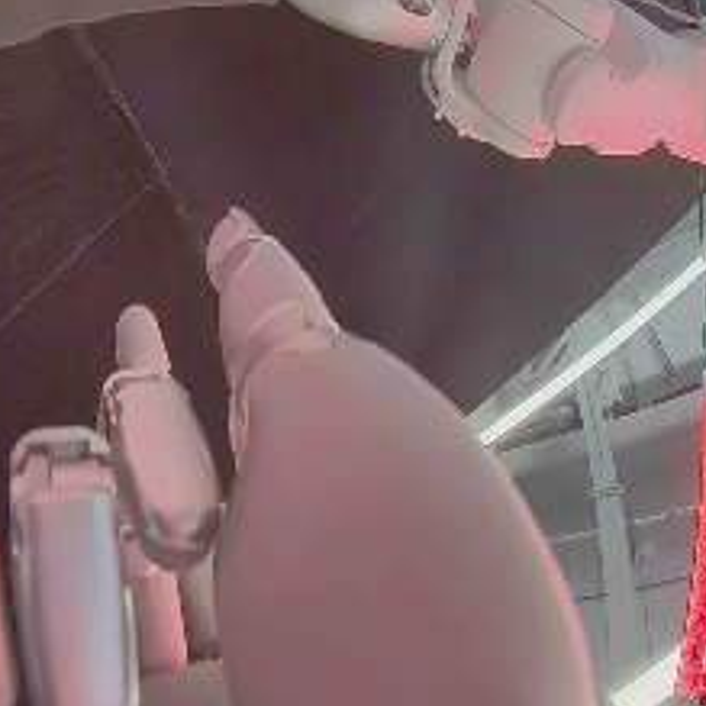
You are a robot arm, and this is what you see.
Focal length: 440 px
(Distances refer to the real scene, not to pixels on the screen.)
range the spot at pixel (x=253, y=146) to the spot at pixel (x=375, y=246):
378 mm
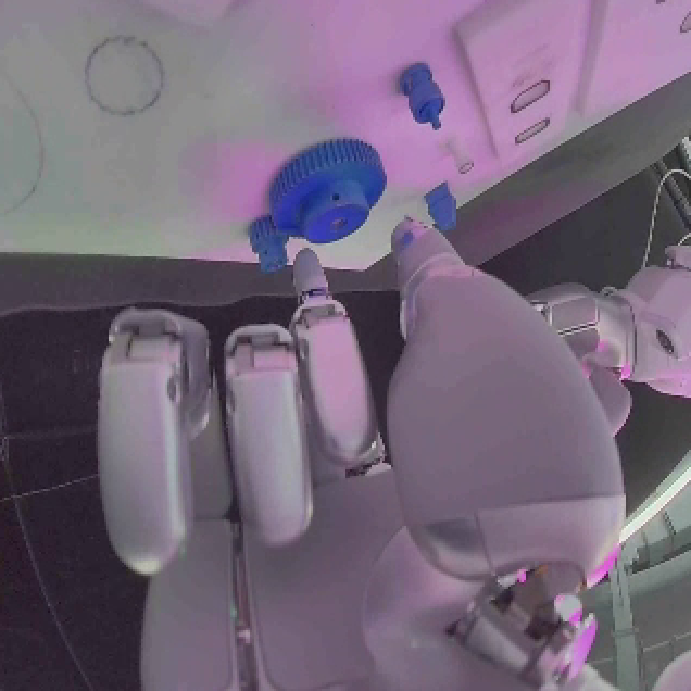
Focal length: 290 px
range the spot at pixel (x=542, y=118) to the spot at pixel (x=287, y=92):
145 mm
